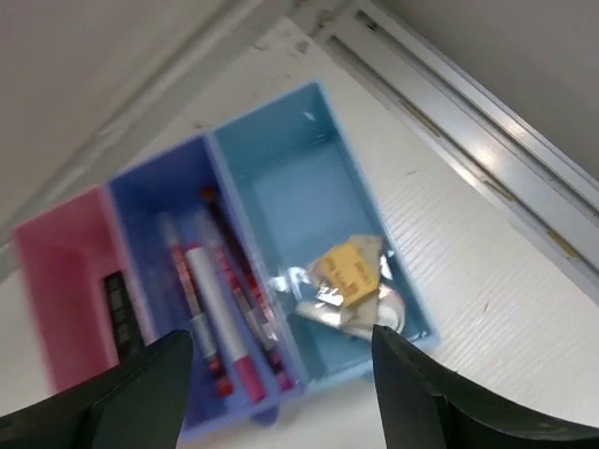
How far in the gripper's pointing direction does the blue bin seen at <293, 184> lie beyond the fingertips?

180 mm

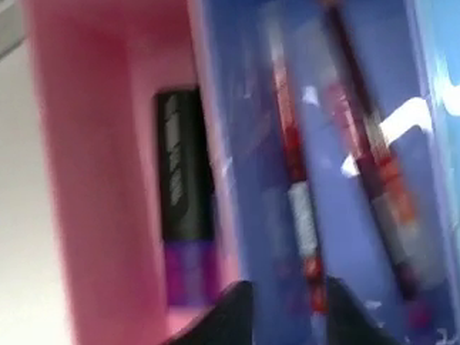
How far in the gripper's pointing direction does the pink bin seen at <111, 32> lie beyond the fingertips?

150 mm

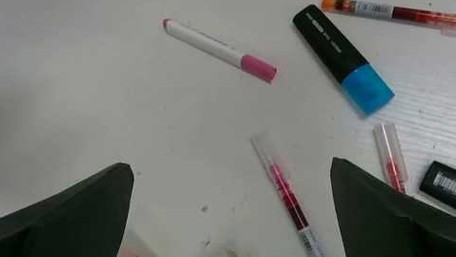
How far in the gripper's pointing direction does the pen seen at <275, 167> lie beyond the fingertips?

79 mm

